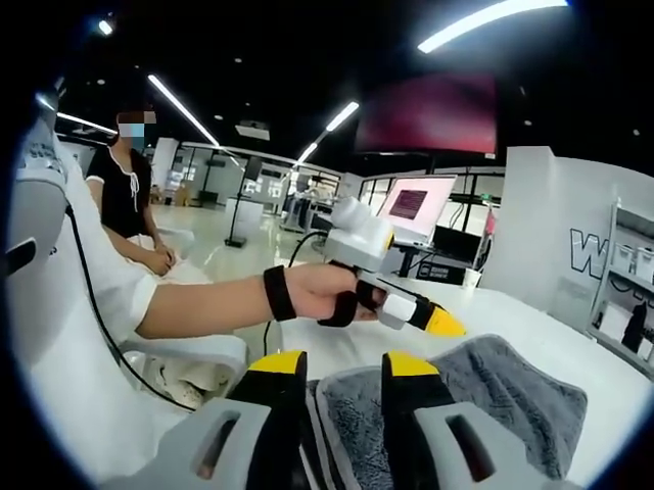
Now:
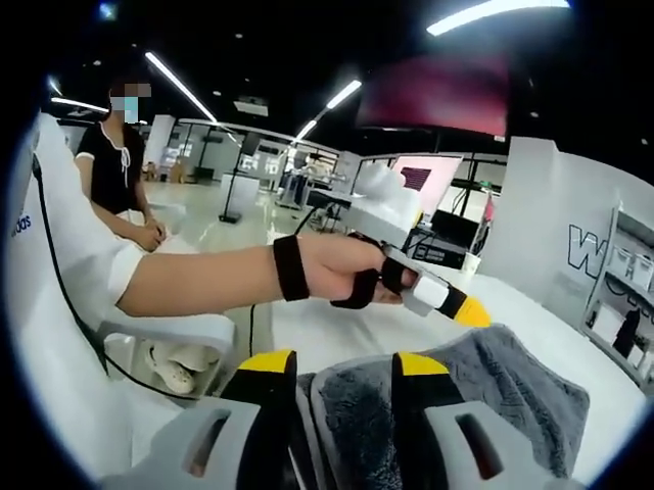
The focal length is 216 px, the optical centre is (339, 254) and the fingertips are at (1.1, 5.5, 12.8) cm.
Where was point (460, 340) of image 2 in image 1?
[453, 351]
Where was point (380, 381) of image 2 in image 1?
[375, 385]
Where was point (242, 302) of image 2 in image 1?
[242, 323]
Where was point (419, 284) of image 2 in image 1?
[387, 301]
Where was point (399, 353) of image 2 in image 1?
[388, 354]
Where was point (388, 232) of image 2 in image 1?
[360, 258]
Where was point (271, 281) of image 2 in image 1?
[263, 304]
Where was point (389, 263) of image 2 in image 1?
[361, 285]
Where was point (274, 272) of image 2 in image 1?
[265, 297]
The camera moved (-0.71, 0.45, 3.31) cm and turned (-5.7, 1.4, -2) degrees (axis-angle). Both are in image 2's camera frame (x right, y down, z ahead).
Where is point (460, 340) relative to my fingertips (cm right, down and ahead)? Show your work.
Match in image 1: (453, 351)
Lens distortion: noticeable, but triangulation still works here
With the camera's turn undone = (453, 351) rotated by (5.7, -1.4, 2) degrees = (439, 329)
Disparity in x = 439 - 460 = -21 px
Pixels from centre = 439 - 339 = 100 px
Depth = (focal length × move right - pixels from centre × move ahead) / disparity = (216 × (-0.71) - 100 × 3.31) / (-21) = (-153.36 - 331) / (-21) = -484.36 / (-21) = 23.1 cm
Right of the camera ≈ 15.6 cm
Down from the camera ≈ 11.0 cm
Offset = (right, down, depth) - fingertips = (15.6, 11.0, 23.1) - (1.1, 5.5, 12.8) = (14.5, 5.5, 10.3) cm
Between the fingers? no
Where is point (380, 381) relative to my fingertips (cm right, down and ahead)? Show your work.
Match in image 1: (375, 385)
Lens distortion: too large to triangulate
Depth ≈ 13.5 cm
Right of the camera ≈ 3.0 cm
Down from the camera ≈ 9.2 cm
Offset = (right, down, depth) - fingertips = (3.0, 9.2, 13.5) - (1.1, 5.5, 12.8) = (1.9, 3.7, 0.7) cm
Between the fingers? no
